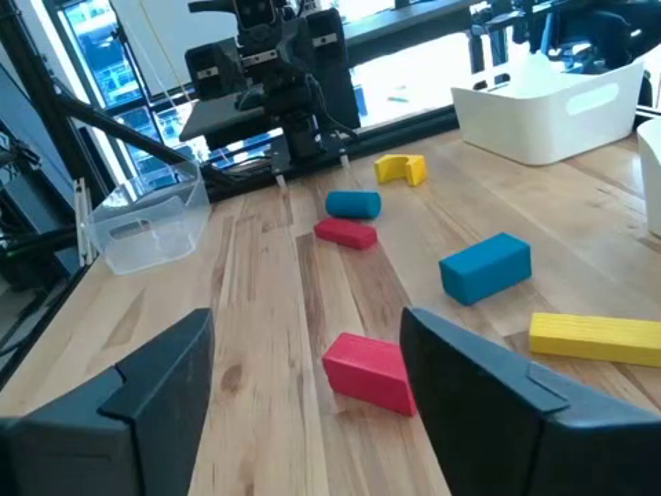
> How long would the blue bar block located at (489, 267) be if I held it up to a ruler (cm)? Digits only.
6.8
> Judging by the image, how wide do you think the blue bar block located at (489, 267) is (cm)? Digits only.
3.9
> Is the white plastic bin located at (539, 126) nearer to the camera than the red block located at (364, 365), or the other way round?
red block
